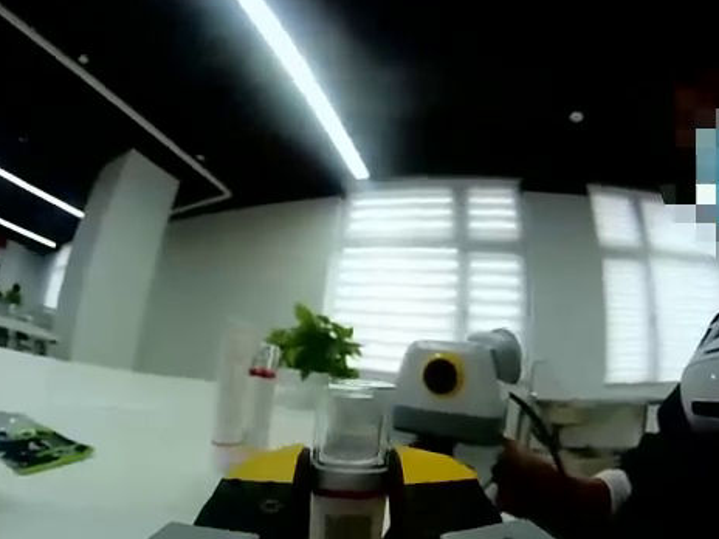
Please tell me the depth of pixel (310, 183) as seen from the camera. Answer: Approx. 3.297 meters.
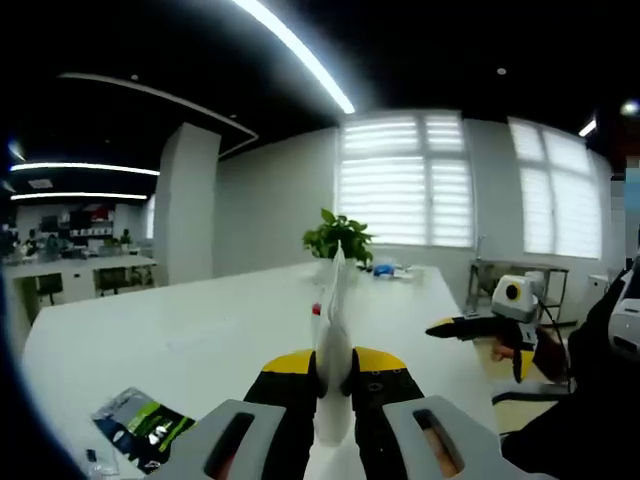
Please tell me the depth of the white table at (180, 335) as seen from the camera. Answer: Approx. 0.383 meters.
